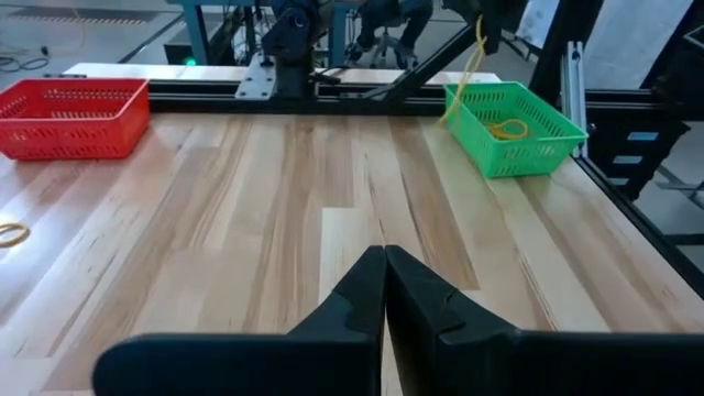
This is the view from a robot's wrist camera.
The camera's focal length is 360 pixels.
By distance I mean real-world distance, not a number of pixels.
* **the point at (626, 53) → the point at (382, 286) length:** 293.6 cm
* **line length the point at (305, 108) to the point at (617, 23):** 276.7 cm
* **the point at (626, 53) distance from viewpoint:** 224.7 cm
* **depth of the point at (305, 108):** 50.8 cm
